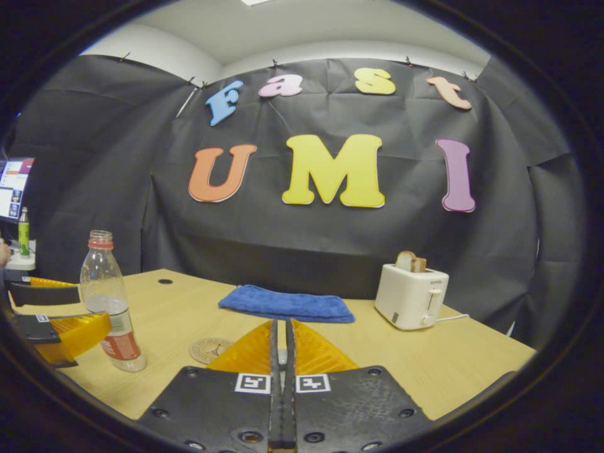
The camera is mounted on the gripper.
How much distance separates the camera from the spot at (155,302)?
15.6 in

Which is closer: the spot at (297,309), the spot at (340,116)?
the spot at (297,309)

Depth of the spot at (284,283) from the viewer?
26.2 in

Is the spot at (139,141) more distant from the camera than 20 in? Yes or no?
yes

